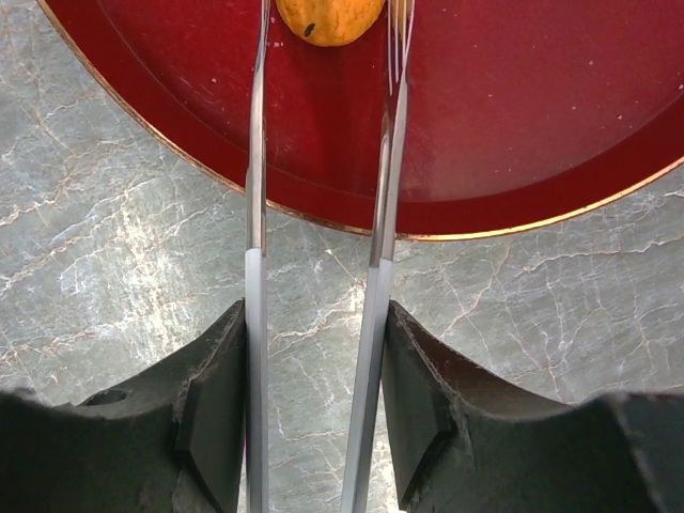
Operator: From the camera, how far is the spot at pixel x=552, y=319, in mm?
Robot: 217
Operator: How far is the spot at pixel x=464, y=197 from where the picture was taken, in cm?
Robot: 19.3
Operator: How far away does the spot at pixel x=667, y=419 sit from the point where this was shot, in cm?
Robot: 3.4
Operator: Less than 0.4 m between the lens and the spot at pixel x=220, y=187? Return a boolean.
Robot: true
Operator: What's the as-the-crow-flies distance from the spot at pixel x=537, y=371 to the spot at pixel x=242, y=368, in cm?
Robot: 16.2
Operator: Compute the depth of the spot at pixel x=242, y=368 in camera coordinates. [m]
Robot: 0.119
